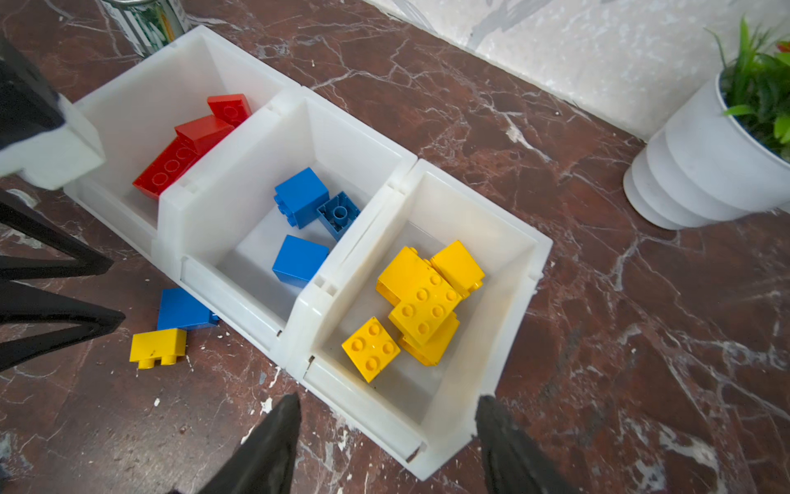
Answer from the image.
- If this photo were rotated 180 degrees, which side of the blue lego seen at 303,192 would the blue brick seen at 182,313 be on: left or right?
- right
- Swiping on a touchscreen showing this image from the blue lego seen at 303,192 straight over to the blue brick seen at 182,313, would the swipe go right or left?
- left
- When handing tools across in bottom-to-top image order, which of the blue brick seen at 182,313 or the blue lego seen at 303,192 passes over last?
- the blue lego
- If y increases upward from the bottom of the image, is the y of the blue lego seen at 303,192 minus the y of the blue brick seen at 182,313 positive or negative?
- positive
